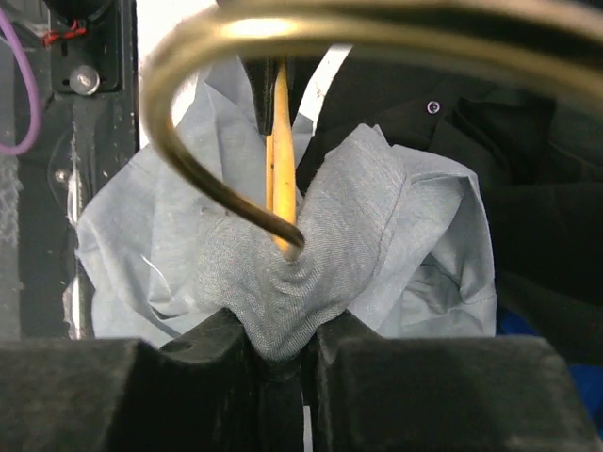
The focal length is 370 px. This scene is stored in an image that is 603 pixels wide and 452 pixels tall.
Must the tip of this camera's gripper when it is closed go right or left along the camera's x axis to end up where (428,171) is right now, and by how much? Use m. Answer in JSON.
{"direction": "right", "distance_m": 0.075}

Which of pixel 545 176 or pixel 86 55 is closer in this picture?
pixel 545 176

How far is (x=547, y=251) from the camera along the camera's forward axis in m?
0.191

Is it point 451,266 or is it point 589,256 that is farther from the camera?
point 451,266

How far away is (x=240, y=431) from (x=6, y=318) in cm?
41.9

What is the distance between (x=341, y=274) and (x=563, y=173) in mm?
182

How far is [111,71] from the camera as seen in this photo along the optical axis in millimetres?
377

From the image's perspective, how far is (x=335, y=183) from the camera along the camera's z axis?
0.133 metres

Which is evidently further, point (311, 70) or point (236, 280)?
point (311, 70)

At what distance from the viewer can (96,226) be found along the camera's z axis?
327 millimetres

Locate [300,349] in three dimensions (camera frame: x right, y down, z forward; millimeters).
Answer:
(-1, 32, 97)

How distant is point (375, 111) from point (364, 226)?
0.267 m

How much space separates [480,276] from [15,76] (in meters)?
0.475

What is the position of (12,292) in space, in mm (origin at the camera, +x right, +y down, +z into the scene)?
(-295, 66, 372)

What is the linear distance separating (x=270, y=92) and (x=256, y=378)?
116 millimetres

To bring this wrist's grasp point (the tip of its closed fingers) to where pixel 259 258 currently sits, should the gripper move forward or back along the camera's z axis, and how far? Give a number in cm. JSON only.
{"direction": "back", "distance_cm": 4.6}

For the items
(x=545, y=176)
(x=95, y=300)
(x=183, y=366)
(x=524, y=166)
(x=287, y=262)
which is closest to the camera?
(x=183, y=366)

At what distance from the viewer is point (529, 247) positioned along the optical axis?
0.672 feet

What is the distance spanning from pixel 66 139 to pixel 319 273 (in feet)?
1.257

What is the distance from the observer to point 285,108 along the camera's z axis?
0.453ft

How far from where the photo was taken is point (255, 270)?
0.103 meters

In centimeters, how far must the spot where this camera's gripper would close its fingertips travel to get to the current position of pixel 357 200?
4.1

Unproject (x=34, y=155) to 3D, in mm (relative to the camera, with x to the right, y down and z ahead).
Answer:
(-277, -74, 377)

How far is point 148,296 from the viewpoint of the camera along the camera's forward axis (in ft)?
1.065

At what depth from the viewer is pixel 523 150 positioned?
0.917 ft

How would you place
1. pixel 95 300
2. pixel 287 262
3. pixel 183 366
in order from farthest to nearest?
1. pixel 95 300
2. pixel 287 262
3. pixel 183 366

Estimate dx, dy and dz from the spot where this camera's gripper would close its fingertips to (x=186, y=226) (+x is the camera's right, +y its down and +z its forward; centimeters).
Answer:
(-9.3, -1.9, 16.8)
